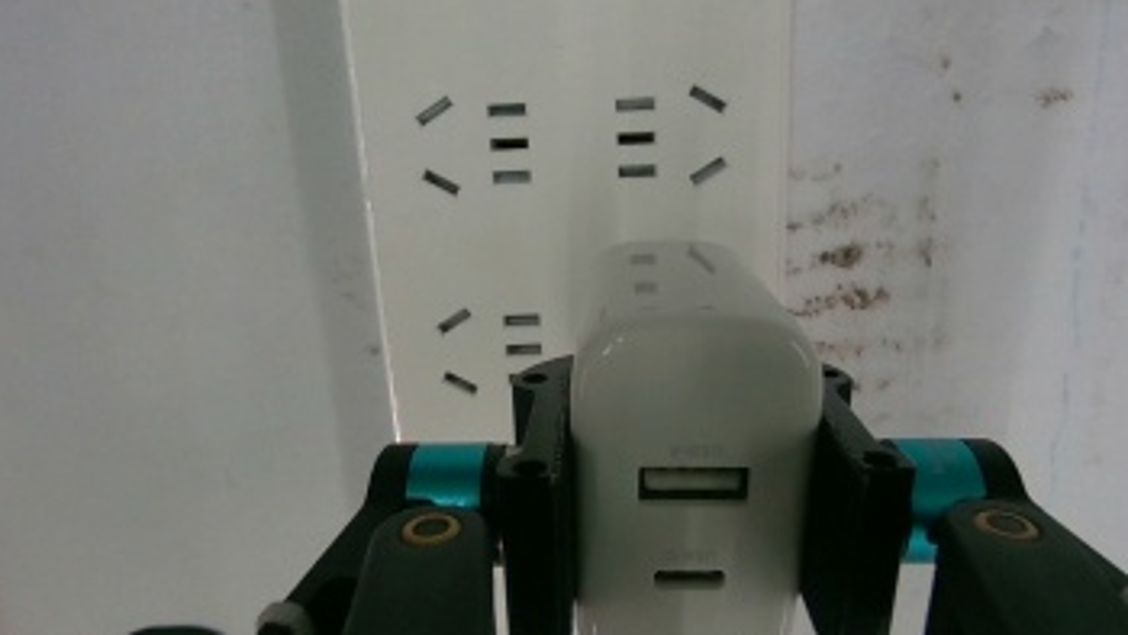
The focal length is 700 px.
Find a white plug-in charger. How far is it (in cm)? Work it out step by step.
Pixel: (694, 398)
Edges: (578, 457), (810, 457)
Apparent size = 810 − 578 = 232 px
True size ≈ 2.8 cm
Distance from the camera = focal length × true size ÷ apparent size = 700 × 2.8 ÷ 232 = 8.4 cm
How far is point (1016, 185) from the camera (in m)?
0.17
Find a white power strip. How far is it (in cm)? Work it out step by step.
Pixel: (572, 107)
Edges: (372, 214), (784, 214)
Apparent size = 784 − 372 = 412 px
True size ≈ 8.4 cm
Distance from the camera = focal length × true size ÷ apparent size = 700 × 8.4 ÷ 412 = 14.3 cm
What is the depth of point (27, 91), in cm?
16.1
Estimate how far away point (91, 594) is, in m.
0.20
